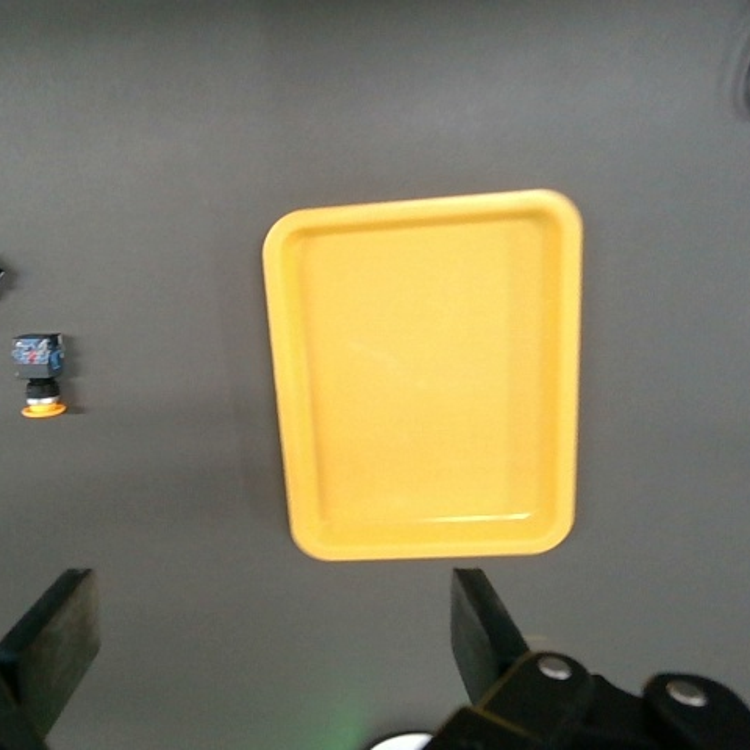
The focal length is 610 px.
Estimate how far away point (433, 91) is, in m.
0.504
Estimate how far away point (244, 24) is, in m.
0.503
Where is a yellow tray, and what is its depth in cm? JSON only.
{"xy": [425, 316], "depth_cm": 55.1}
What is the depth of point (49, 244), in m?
0.569
